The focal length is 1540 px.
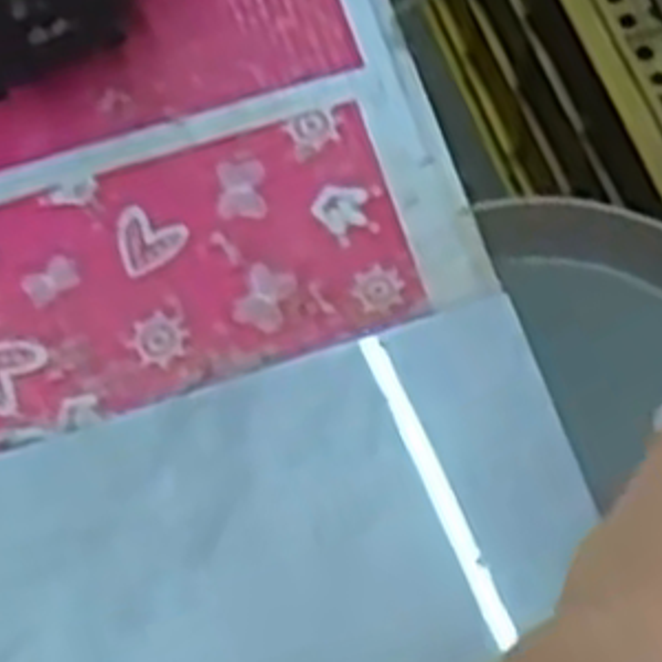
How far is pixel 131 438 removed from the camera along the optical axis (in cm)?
40.1

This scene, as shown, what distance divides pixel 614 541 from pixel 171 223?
17.8 centimetres

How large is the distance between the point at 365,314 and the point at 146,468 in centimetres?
7.3

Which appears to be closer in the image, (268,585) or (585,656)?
(585,656)

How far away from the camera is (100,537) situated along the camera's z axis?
0.388 m

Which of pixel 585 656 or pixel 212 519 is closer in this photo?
pixel 585 656

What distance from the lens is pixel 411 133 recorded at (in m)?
0.441

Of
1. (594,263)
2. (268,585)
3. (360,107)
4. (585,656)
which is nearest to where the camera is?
(585,656)

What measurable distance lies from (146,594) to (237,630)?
0.024 m

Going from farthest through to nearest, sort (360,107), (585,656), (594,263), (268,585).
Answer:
(594,263) → (360,107) → (268,585) → (585,656)

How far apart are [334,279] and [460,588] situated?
0.096 m

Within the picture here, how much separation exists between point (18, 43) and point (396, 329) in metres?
0.131

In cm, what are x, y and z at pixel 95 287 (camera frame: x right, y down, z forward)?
(-6.4, -1.2, 43.0)

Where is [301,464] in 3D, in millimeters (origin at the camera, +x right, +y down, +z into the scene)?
(-7, 34, 393)

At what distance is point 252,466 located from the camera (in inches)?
15.49

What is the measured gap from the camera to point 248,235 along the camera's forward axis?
1.416ft

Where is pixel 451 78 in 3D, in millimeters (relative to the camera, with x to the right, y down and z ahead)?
(95, -199, 1203)

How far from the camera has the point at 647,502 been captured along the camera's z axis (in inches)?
12.13

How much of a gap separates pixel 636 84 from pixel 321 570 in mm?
599

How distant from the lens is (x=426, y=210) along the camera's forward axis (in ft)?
1.417

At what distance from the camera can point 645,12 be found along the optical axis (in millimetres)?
911

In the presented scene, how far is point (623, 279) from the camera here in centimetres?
83.1

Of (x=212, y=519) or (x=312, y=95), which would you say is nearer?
(x=212, y=519)
